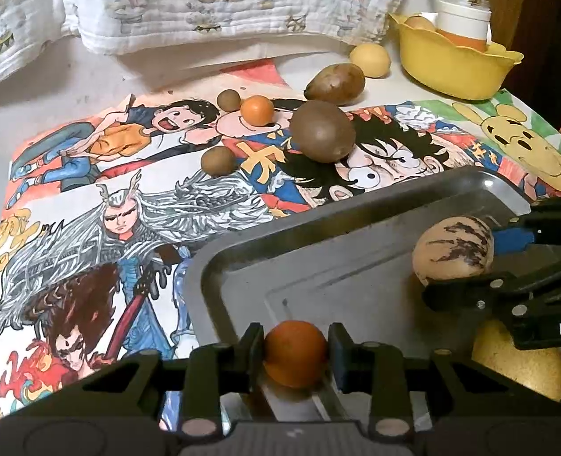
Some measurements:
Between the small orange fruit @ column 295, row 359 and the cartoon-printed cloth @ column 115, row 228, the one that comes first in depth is the small orange fruit.
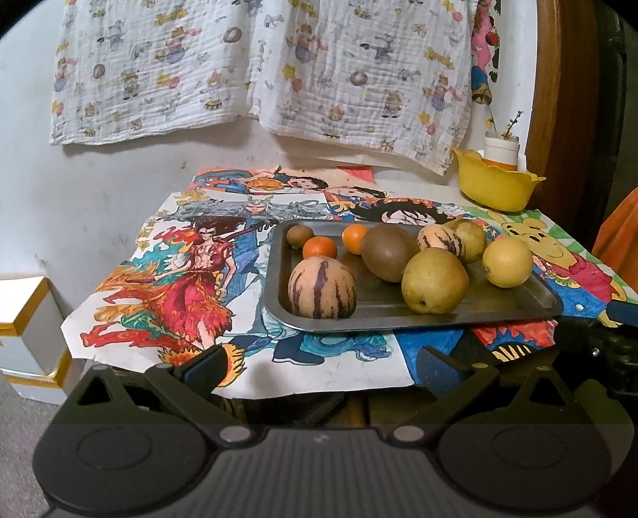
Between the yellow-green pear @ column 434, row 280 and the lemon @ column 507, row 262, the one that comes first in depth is the yellow-green pear.
